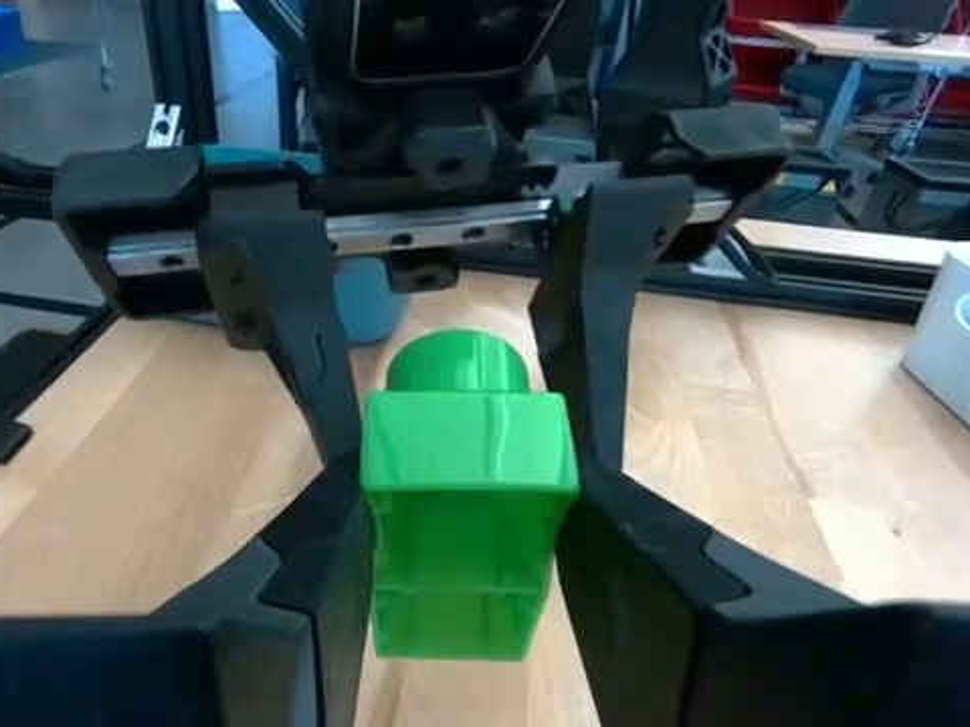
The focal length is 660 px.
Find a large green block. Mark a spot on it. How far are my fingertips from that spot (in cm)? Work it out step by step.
Where the fingertips would meet: at (460, 480), depth ≈ 10.9 cm
Large green block: at (465, 453), depth ≈ 9.0 cm
Ahead = object depth - fingertip depth = 9.0 - 10.9 = -1.9 cm
Right of the fingertips ≈ -0.1 cm
Down from the fingertips ≈ -0.7 cm
Distance = sqrt(ahead^2 + right^2 + down^2) = sqrt((-1.9)^2 + (-0.1)^2 + (-0.7)^2) = 2.0 cm
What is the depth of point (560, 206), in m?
0.17
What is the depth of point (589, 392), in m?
0.15
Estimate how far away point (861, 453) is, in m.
0.36
